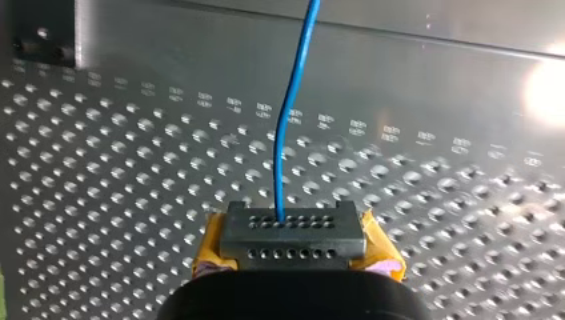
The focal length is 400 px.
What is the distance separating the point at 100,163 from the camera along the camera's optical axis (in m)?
0.292

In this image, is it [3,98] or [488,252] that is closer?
[488,252]

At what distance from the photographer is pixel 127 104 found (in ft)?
0.895

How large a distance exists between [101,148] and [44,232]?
98mm

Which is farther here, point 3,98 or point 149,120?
point 3,98

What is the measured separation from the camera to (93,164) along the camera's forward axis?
0.297 m

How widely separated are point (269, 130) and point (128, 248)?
5.93 inches

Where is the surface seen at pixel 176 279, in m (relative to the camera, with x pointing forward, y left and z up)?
(0.310, 0.083, -0.083)

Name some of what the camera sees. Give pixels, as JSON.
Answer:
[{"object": "dark grey holed block", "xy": [333, 250]}]

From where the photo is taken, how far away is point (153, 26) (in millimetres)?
252

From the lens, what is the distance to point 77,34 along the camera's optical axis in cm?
26.2

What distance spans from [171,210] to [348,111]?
0.478 ft

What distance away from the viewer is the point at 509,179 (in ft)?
0.763

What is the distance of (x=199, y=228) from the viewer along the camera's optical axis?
291 mm

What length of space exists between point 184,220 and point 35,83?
0.467ft

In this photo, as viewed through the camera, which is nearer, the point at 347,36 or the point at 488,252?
the point at 347,36

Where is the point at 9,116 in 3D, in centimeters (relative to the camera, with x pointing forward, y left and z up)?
(29.7, 20.3, 4.0)

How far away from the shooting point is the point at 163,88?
0.865 feet
